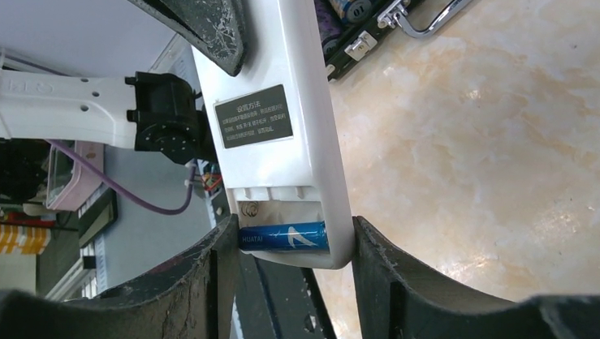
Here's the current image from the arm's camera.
Prompt: Is the surface at 500,151 more in the foreground than the surface at 0,75? (yes/no)
Response: yes

Prompt: Is the surface at 334,93 more in the foreground than the surface at 261,246? (yes/no)
Response: no

Prompt: Is the surface at 141,234 more in the foreground than the surface at 323,242? (yes/no)
Response: no

Prompt: How far away from the viewer does the surface at 200,233 sit, in inches? Just the number.
Response: 20

Prompt: how far away is the surface at 141,234 from the surface at 261,246
[inches] Just the number.
Response: 22

Prompt: What is the direct line distance between the surface at 0,75 and the surface at 200,233, in inches? Just the number.
Response: 11

